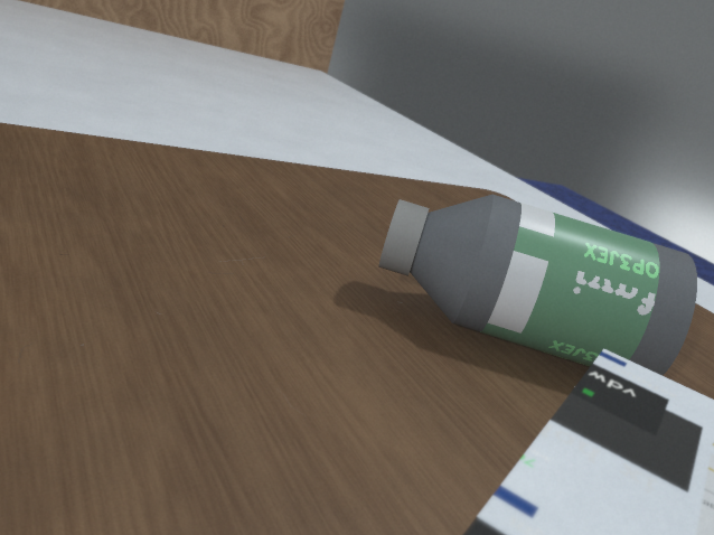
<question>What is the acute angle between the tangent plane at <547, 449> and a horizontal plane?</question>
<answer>About 0 deg</answer>
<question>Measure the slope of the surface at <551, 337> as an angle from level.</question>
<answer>About 61 deg</answer>
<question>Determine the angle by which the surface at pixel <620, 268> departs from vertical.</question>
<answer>About 46 deg</answer>
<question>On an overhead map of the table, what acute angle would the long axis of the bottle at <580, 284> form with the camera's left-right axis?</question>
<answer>About 10 deg</answer>
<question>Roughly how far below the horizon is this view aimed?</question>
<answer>About 21 deg</answer>
